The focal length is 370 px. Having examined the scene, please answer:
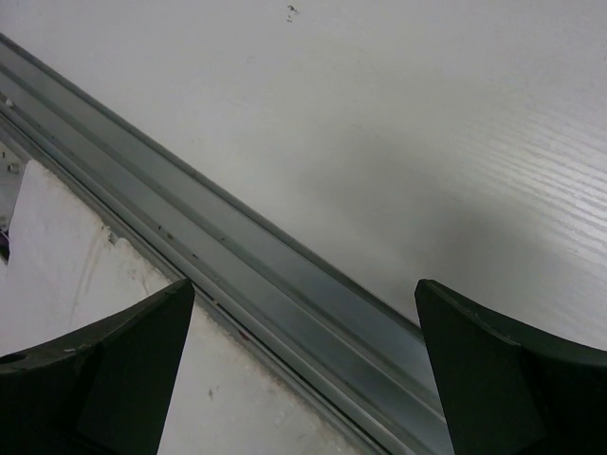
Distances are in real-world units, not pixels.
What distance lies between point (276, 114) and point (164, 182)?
106 mm

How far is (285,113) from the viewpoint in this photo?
0.221 metres

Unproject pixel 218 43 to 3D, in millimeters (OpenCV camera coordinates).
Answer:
(-59, -124, 245)

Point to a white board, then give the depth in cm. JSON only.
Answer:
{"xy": [75, 256], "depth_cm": 32.3}

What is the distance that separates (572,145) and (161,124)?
252 millimetres

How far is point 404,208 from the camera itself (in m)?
0.190

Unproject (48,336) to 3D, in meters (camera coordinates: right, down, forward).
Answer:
(-0.249, 0.103, 0.354)

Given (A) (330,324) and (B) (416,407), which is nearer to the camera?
(B) (416,407)

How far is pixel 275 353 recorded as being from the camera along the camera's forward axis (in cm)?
23.5

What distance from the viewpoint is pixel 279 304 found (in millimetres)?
229

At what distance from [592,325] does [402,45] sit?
154 millimetres

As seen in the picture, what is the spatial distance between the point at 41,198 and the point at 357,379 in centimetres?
32.9

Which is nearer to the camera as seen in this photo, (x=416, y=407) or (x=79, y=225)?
(x=416, y=407)

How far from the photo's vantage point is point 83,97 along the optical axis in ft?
1.050

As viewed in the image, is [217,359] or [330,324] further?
[217,359]

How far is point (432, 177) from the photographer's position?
18.2cm

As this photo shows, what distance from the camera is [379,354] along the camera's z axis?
0.654ft

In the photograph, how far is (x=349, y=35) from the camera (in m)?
0.200
